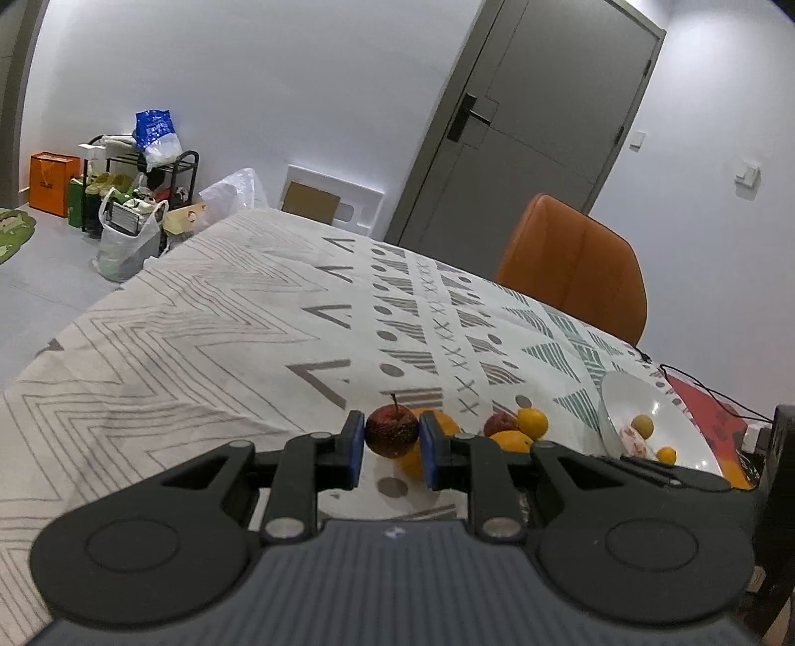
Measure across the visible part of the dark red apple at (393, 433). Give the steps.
Physical size ≈ 2.0 cm
Endpoints: (373, 412), (410, 450)
Size in pixels = √((410 - 373)² + (450 - 412)²) = 53 px
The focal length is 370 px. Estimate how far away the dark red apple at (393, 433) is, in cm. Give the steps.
Distance from the camera = focal length × physical size / size in pixels = 370 × 2.0 / 53 = 14.0 cm
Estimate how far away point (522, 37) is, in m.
1.18
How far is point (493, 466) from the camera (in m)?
0.09
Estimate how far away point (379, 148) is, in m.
1.49
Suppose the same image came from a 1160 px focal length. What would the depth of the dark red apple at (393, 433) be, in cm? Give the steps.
Distance from the camera = focal length × physical size / size in pixels = 1160 × 2.0 / 53 = 43.8 cm
